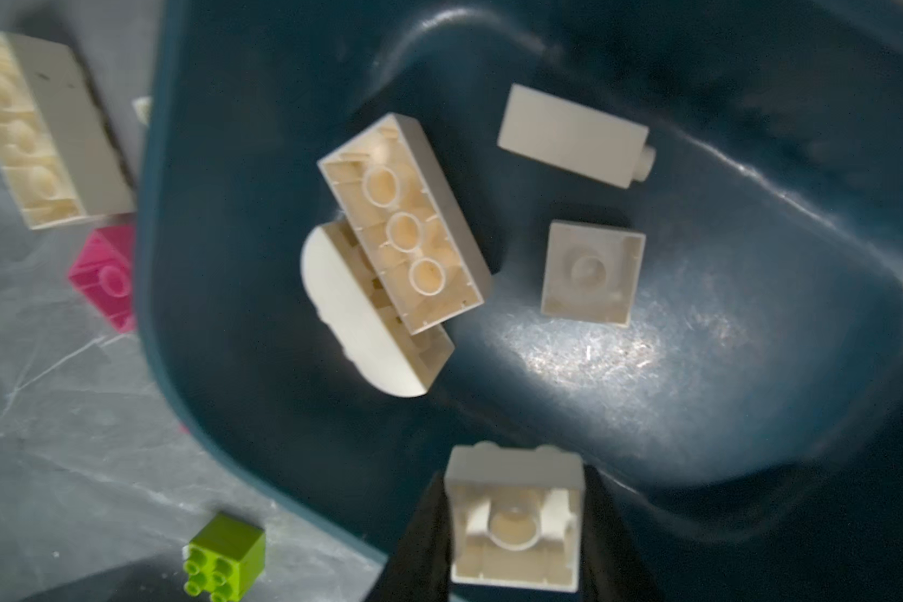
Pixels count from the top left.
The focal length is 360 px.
Q: If the small cream white lego @ <593, 258> and the pink lego @ <99, 273> exchange spots in this image, where does the pink lego @ <99, 273> sit relative to the small cream white lego @ <593, 258>, right or left?
A: Right
Q: Sweeping the small cream white lego @ <593, 258> closer to the pink lego @ <99, 273>: fingers go on which side of the small cream white lego @ <593, 258>, right or left, in the camera view?
A: Right
Q: If the image is revealed gradually from the bottom up, which of the small lime green lego @ <225, 551> or the pink lego @ <99, 273> appears first?
A: The small lime green lego
